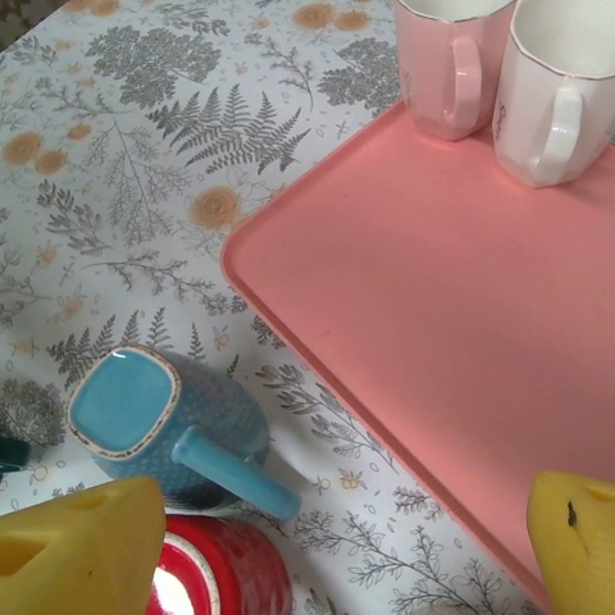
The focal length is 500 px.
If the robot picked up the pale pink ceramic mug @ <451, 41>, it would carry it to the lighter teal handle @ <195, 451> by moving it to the left in the frame.
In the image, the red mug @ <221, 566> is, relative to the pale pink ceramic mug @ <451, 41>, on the left.
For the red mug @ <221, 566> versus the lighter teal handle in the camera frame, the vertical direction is down.
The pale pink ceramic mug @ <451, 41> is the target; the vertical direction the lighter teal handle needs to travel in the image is up.
